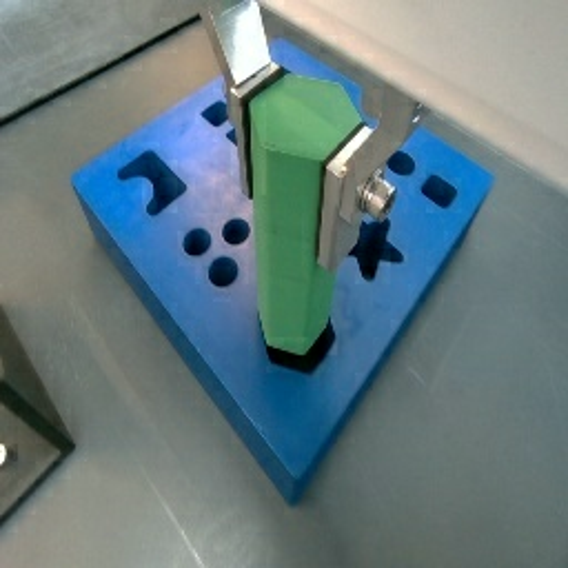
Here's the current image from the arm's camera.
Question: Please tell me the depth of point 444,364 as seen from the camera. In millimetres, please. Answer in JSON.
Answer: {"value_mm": 246}

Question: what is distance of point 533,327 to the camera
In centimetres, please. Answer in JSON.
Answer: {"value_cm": 26.2}

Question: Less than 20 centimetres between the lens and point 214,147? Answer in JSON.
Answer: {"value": false}

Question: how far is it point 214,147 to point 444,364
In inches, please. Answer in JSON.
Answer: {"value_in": 8.4}

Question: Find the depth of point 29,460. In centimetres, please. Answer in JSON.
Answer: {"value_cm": 20.7}

